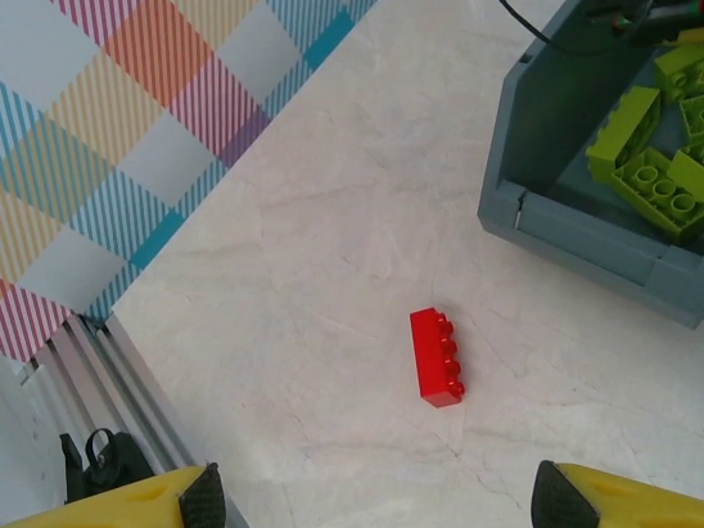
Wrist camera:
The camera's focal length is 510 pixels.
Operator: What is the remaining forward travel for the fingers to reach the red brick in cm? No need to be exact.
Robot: 23cm
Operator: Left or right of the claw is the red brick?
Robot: right
